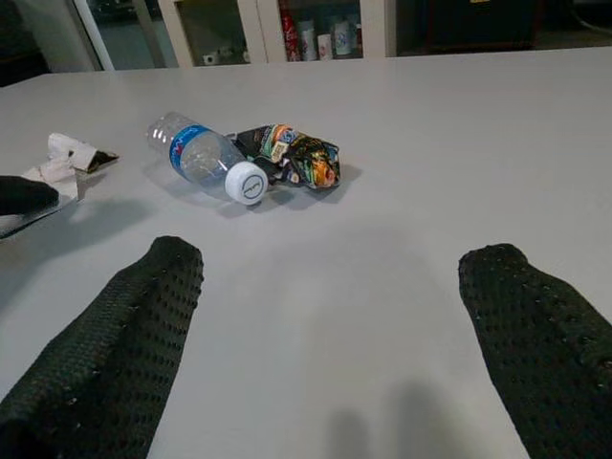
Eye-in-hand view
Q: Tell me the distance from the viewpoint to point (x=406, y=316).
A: 192 mm
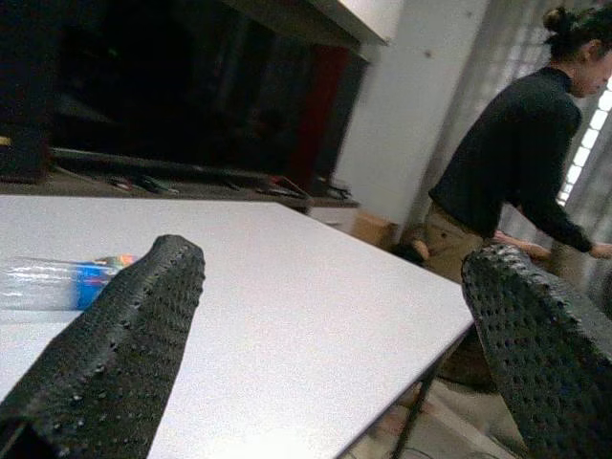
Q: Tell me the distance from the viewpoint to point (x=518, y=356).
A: 78 mm
